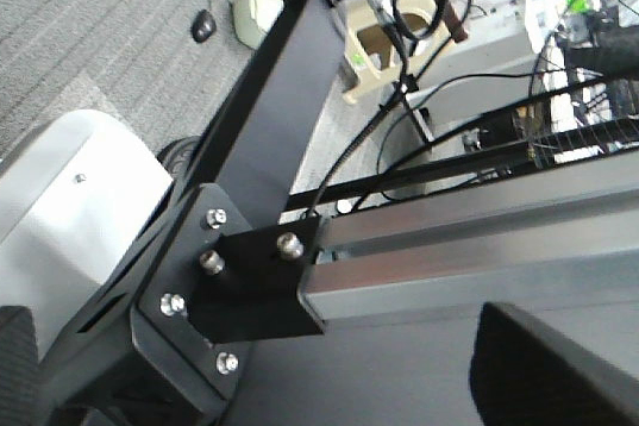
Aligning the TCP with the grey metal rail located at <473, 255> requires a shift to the right.
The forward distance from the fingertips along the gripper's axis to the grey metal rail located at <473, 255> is 6.2 centimetres.
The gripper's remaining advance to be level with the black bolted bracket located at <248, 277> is 10.7 centimetres.
